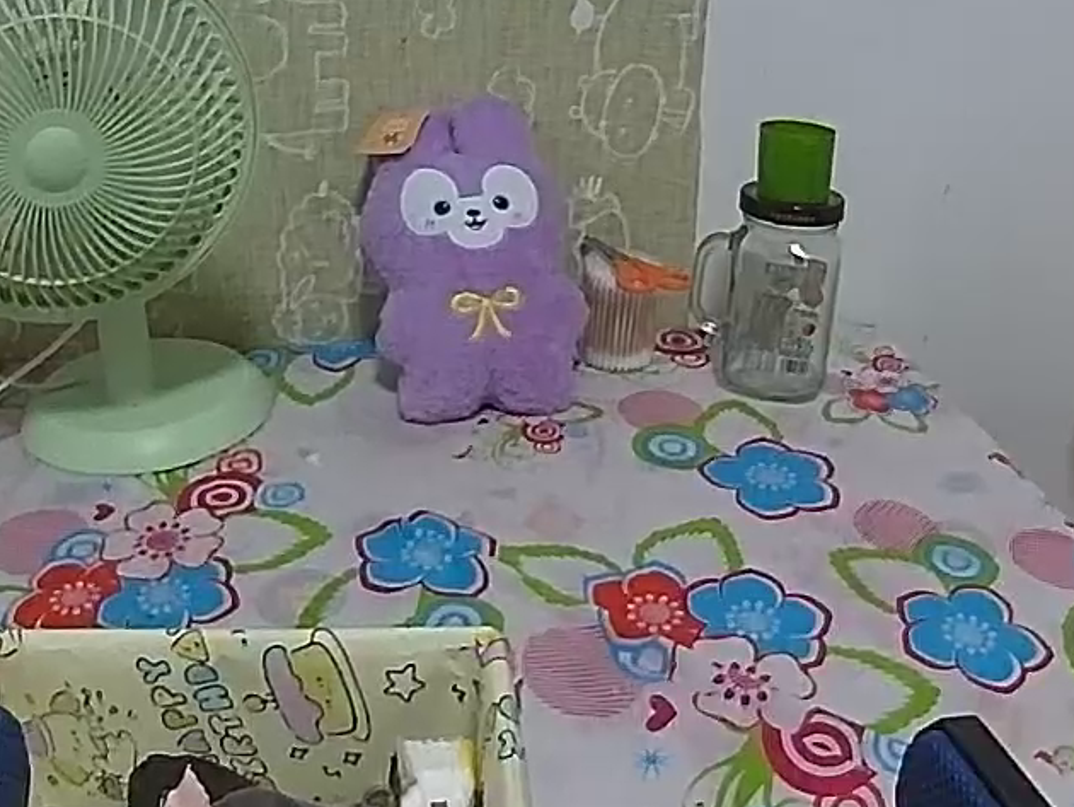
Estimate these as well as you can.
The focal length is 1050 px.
The physical width of the purple plush bunny comes out to 12.5cm.
From the viewpoint of this photo, the green desk fan is 49.8cm away.
From the pale yellow fabric storage box at pixel <307, 712> to the green desk fan at pixel <62, 104> it is 33.5cm.
Between the pale yellow fabric storage box and the purple plush bunny, the more distant from the lens is the purple plush bunny.
